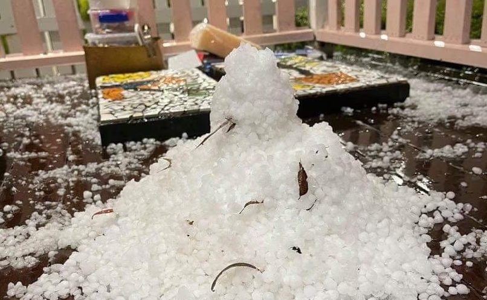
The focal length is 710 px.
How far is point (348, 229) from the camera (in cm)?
104.2
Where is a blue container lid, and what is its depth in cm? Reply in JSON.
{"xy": [113, 17], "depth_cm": 195.9}
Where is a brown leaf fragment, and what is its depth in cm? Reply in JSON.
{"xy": [232, 267], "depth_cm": 99.6}
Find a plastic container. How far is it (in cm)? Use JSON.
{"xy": [112, 39], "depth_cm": 195.5}
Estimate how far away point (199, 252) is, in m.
1.035
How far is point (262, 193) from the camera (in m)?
1.038
